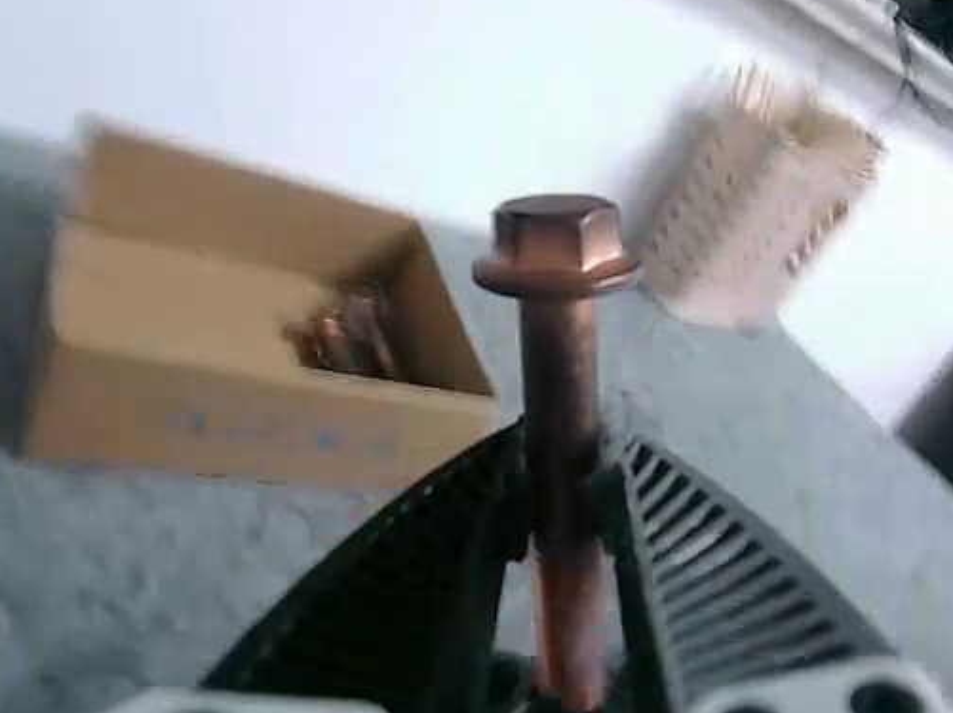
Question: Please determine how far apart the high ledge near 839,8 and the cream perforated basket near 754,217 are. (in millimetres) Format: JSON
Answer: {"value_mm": 140}

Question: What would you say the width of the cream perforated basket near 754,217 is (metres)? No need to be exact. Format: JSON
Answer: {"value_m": 0.12}

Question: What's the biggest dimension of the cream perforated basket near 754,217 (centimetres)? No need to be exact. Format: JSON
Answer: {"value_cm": 18}

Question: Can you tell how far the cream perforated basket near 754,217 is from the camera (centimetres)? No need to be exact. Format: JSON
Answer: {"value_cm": 57}

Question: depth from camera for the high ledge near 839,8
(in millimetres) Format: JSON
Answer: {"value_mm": 545}

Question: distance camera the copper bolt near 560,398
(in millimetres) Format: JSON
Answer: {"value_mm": 118}

